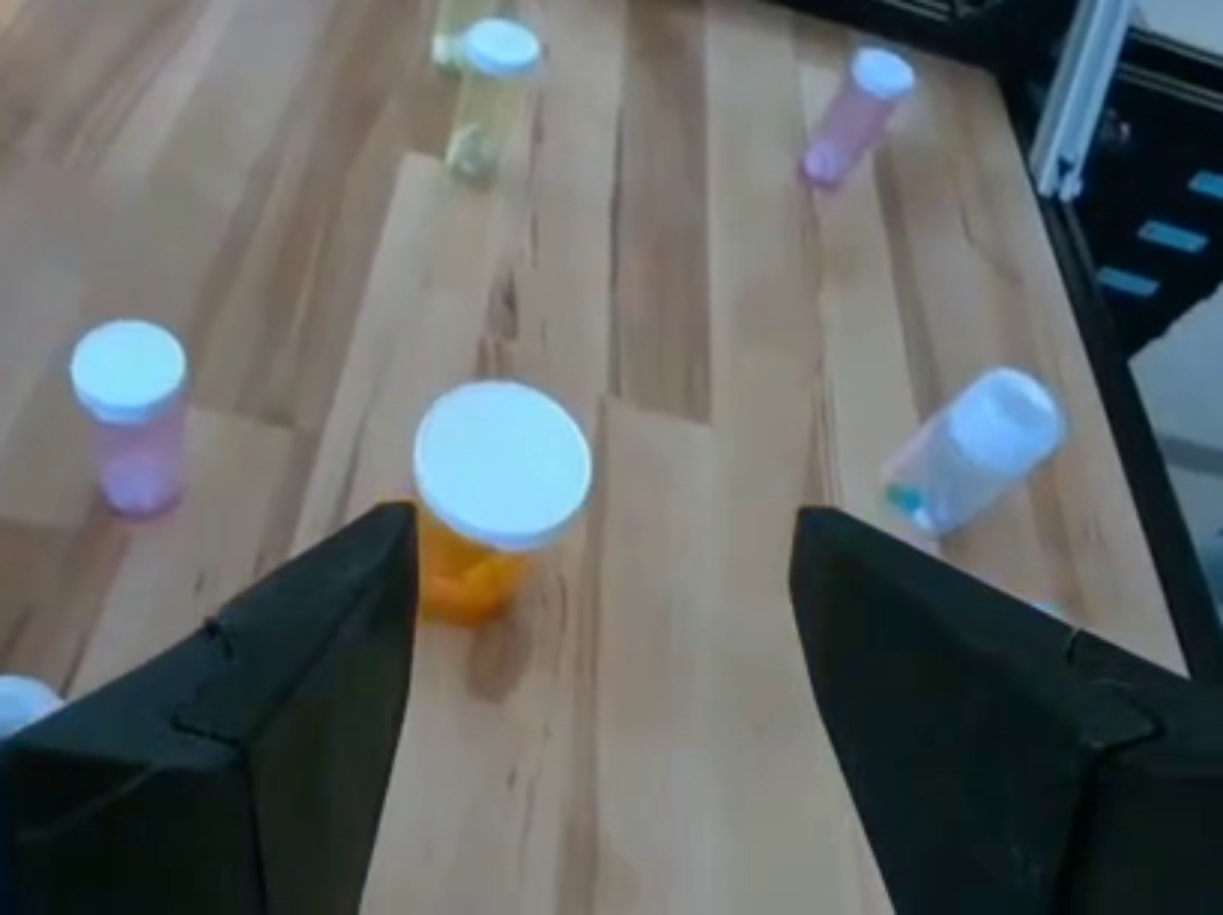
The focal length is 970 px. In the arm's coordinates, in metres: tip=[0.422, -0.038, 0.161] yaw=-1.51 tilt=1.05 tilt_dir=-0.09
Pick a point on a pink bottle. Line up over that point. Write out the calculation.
Pink bottle: at (133, 411)
Spot straight below the gripper: (406, 883)
Gap right in the picture ≈ -0.082 m
Gap up in the picture ≈ 0.086 m
Picture right, in the arm's axes = (cos(yaw), sin(yaw)) = (cos(-1.51), sin(-1.51)) = (0.061, -0.998)
Picture up, in the arm's axes = (-sin(yaw), cos(yaw)) = (0.998, 0.061)
Move = gap right × picture right + gap up × picture up = -0.082 × (0.061, -0.998) + 0.086 × (0.998, 0.061) = (0.081, 0.087) m
Goal = tip + move = (0.422, -0.038) + (0.081, 0.087) = (0.503, 0.049) m
Distance to move = √(0.081² + 0.087²) = 0.119 m
Lined up before the move (within 0.02 m)? 0.119 ≥ 0.02, so no
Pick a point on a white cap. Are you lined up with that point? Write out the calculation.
White cap: at (497, 491)
Spot straight below the gripper: (406, 883)
Gap right in the picture ≈ 0.006 m
Gap up in the picture ≈ 0.074 m
Picture right, in the arm's axes = (cos(yaw), sin(yaw)) = (cos(-1.51), sin(-1.51)) = (0.061, -0.998)
Picture up, in the arm's axes = (-sin(yaw), cos(yaw)) = (0.998, 0.061)
Move = gap right × picture right + gap up × picture up = 0.006 × (0.061, -0.998) + 0.074 × (0.998, 0.061) = (0.074, -0.001) m
Goal = tip + move = (0.422, -0.038) + (0.074, -0.001) = (0.496, -0.039) m
Distance to move = √(0.074² + (-0.001)²) = 0.074 m
Lined up (within 0.02 m)? 0.074 ≥ 0.02, so no
